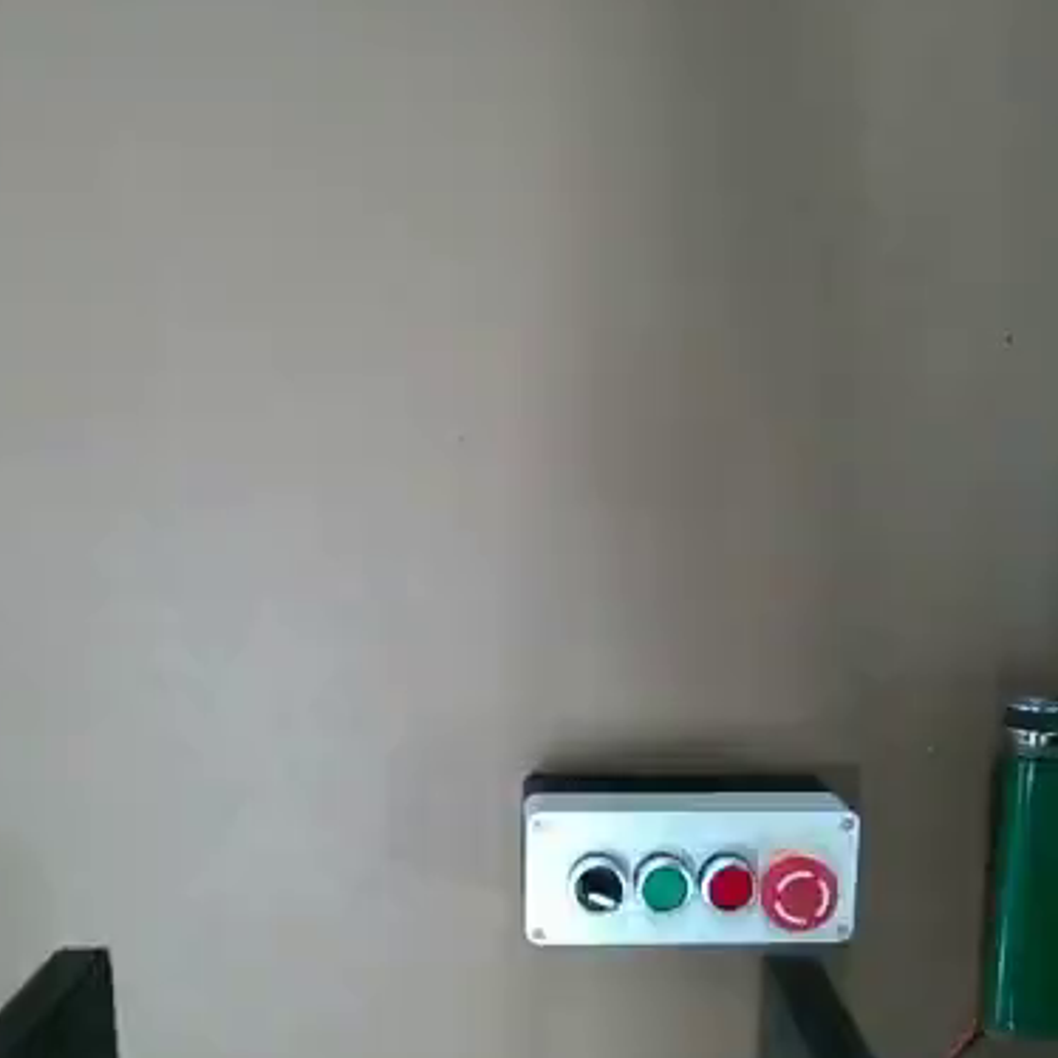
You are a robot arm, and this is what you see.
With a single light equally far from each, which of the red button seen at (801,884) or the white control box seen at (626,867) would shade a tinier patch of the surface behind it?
the red button
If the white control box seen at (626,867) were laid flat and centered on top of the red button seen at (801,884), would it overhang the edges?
yes
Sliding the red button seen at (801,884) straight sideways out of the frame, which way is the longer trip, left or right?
left
